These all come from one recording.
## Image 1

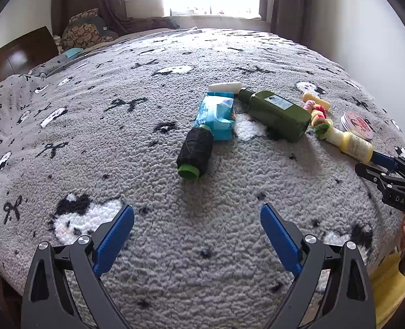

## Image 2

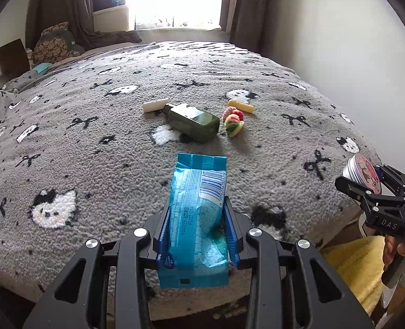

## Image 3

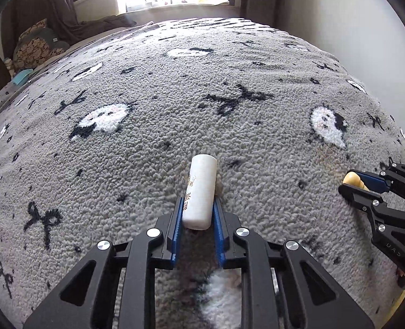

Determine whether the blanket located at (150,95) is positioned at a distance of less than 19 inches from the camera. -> Yes
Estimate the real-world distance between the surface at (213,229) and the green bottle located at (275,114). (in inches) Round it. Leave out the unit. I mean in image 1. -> 6
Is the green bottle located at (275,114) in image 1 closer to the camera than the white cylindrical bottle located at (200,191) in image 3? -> No
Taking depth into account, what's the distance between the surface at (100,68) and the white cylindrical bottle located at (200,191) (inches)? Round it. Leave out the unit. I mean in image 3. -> 15
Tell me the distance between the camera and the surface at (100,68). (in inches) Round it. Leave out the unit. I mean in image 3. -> 11
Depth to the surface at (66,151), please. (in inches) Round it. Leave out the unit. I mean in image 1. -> 7
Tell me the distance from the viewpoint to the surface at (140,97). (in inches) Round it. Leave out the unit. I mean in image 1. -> 10
